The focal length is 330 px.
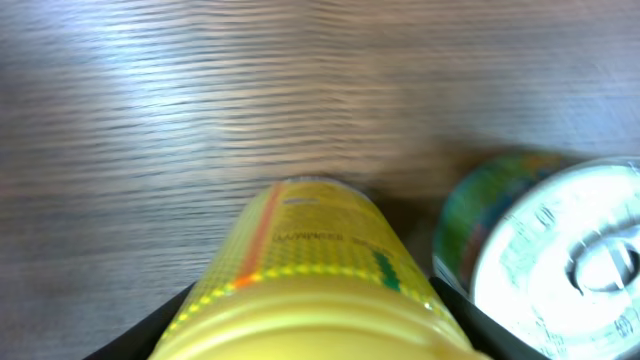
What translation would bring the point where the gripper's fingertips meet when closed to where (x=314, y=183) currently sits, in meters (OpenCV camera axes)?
(-0.001, -0.033, 0.019)

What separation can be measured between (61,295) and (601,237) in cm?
19.1

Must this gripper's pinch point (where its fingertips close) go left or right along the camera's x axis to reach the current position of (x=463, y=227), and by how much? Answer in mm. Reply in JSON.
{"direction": "right", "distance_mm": 48}

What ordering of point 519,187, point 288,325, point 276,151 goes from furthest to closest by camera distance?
point 276,151 → point 519,187 → point 288,325

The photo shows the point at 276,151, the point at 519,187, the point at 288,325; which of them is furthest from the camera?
the point at 276,151

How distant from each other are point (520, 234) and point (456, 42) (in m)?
0.066

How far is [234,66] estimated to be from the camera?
11.0 centimetres

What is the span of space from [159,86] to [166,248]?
0.198ft

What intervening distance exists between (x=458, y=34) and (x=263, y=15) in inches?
2.61

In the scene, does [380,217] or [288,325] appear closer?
[288,325]

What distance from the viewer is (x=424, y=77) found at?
0.113 m

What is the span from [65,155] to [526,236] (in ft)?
0.509

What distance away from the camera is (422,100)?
4.51 inches

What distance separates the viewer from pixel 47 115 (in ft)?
0.368

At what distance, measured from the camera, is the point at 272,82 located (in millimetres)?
112

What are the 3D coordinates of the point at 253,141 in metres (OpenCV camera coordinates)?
(-0.024, -0.014, 0.116)

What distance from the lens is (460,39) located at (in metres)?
0.110

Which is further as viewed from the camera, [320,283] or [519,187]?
[519,187]

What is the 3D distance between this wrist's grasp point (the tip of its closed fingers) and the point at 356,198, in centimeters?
3.4

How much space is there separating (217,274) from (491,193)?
0.282 ft

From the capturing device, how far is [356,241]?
73mm

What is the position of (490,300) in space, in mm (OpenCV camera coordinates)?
(51, 36, 97)

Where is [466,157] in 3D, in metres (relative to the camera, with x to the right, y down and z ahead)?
(0.054, -0.009, 0.120)

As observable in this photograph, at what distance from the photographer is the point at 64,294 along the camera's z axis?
128mm

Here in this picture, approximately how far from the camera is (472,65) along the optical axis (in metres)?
0.112

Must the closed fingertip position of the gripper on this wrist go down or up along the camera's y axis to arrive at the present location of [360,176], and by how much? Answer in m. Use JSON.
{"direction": "up", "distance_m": 0.035}
